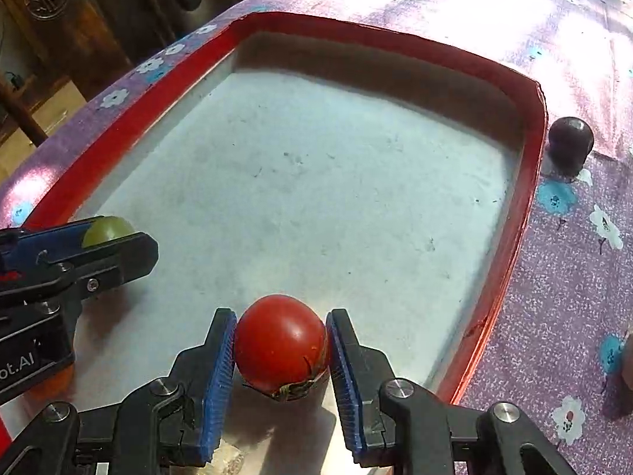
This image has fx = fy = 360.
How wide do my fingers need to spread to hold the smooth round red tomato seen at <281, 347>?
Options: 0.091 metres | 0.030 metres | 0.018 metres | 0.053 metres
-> 0.030 metres
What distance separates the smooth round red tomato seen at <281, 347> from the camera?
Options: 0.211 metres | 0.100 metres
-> 0.100 metres
